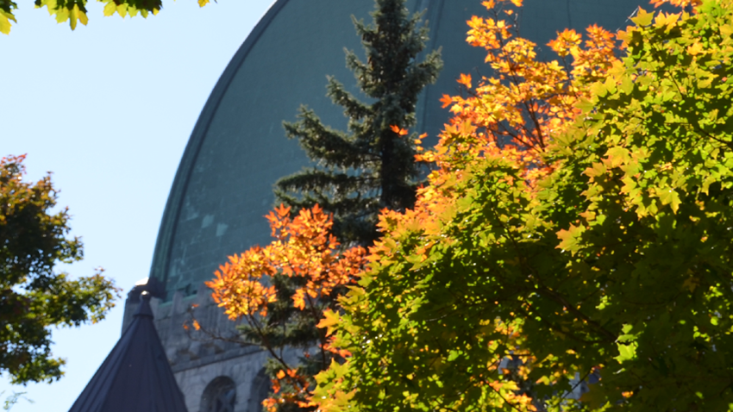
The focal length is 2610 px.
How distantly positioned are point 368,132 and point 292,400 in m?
6.48

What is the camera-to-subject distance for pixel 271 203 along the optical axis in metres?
79.7

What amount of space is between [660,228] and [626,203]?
1509 mm

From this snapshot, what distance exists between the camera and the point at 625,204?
1622cm

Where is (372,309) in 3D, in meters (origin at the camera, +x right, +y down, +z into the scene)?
(0.05, 0.72, 18.16)

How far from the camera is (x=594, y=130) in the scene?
16809 mm

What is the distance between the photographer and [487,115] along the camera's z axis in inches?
1108

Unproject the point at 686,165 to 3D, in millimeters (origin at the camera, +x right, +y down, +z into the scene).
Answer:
(1788, -227, 14502)

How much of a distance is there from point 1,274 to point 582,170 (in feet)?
124

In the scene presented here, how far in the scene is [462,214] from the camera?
17.4 metres

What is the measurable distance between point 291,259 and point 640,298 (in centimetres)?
2144

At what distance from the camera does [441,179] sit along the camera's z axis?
22.4 m

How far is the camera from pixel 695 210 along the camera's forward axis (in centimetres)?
1481

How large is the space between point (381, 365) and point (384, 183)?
22.1 metres

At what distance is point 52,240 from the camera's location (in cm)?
5541

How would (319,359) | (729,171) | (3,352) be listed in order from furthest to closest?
(3,352) → (319,359) → (729,171)

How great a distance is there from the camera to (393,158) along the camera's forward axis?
39679mm

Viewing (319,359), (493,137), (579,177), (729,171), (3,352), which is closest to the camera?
(729,171)

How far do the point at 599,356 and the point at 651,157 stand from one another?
1420 millimetres

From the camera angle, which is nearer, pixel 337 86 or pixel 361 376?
pixel 361 376

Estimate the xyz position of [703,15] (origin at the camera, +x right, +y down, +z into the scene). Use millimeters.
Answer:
(1954, -1104, 15056)

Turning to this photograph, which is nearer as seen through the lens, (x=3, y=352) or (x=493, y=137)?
(x=493, y=137)

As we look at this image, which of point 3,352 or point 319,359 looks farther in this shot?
point 3,352
